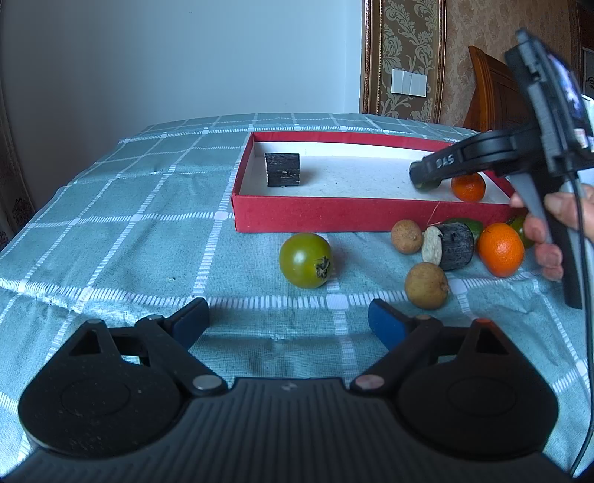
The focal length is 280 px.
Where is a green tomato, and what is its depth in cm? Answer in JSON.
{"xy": [305, 260], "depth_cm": 16.1}
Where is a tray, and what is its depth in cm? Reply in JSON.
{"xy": [334, 217], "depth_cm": 21.5}
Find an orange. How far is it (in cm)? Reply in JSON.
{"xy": [500, 249], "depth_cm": 16.2}
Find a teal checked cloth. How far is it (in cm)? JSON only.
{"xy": [130, 223], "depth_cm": 24.2}
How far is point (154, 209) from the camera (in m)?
0.261
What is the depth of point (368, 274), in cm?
18.8
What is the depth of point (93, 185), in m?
0.320
